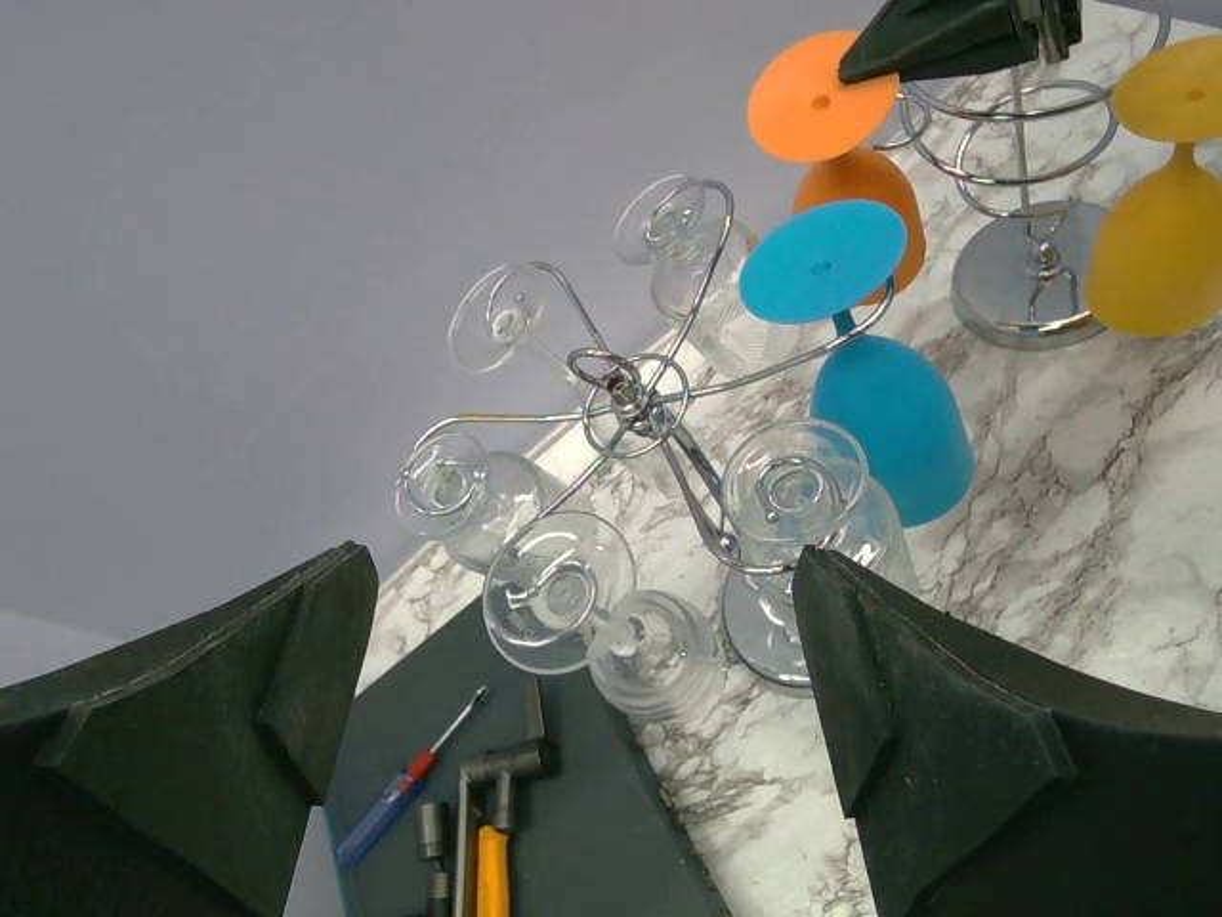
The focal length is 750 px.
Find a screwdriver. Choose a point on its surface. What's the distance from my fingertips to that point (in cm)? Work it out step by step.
Where the fingertips would meet: pixel (583, 563), depth: about 14.9 cm
Screwdriver: pixel (409, 782), depth: about 64.1 cm
Ahead = object depth - fingertip depth = 64.1 - 14.9 = 49.2 cm
Right of the fingertips: about -17.2 cm
Down from the fingertips: about 25.2 cm
Distance = sqrt(ahead^2 + right^2 + down^2) = sqrt(49.2^2 + (-17.2)^2 + 25.2^2) = 57.9 cm
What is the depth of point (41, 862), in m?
0.065
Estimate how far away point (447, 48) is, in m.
0.552
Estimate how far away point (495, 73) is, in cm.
57.9
